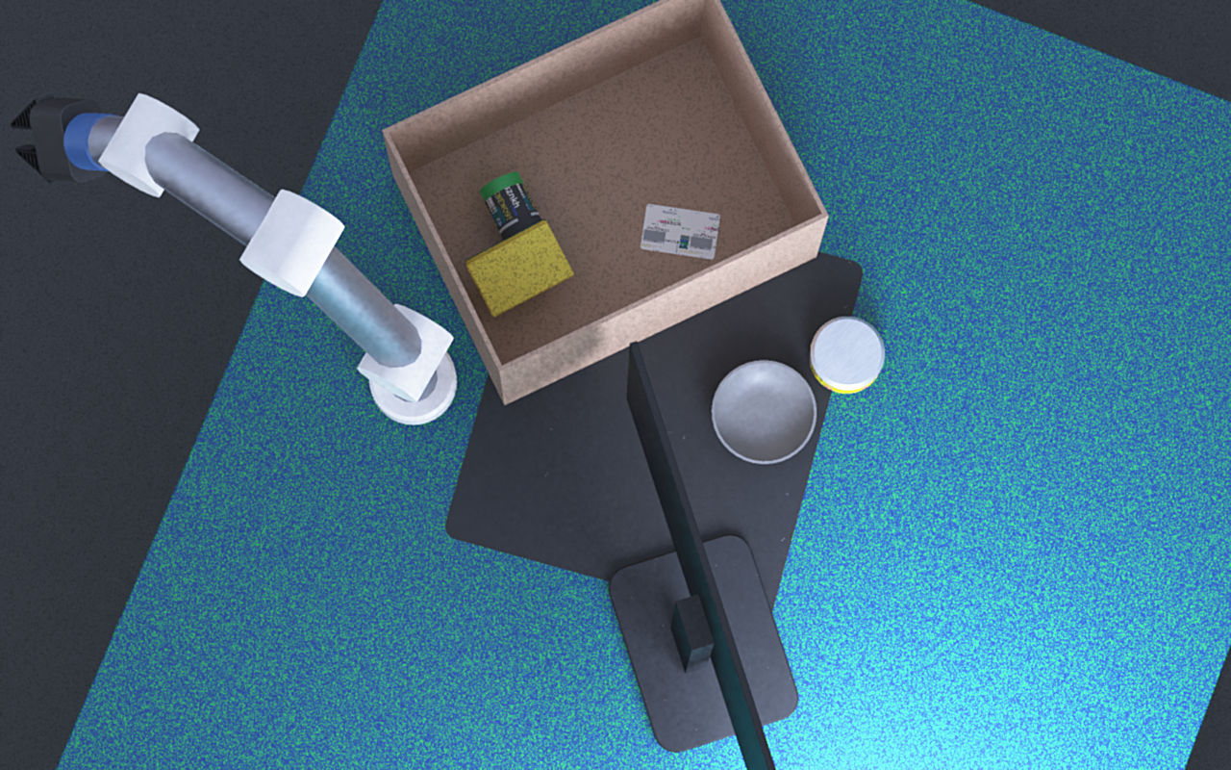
The card located at <680, 231> appears at a camera distance of 4.16 m.
The monitor located at <697, 634> has a depth from the camera of 3.80 m.
The estimated distance from the card located at <680, 231> to the sponge located at <518, 268> is 0.21 m.
The distance separating the surface at <74, 762> and the monitor located at <697, 634> is roughly 0.76 m.
Along the camera's viewing axis, the surface at <794, 228> is 3.94 m out.
From the viewpoint of this photo, the can located at <846, 354> is 4.10 m away.
The depth of the sponge located at <518, 268> is 4.07 m.
The depth of the surface at <886, 593> is 4.09 m.
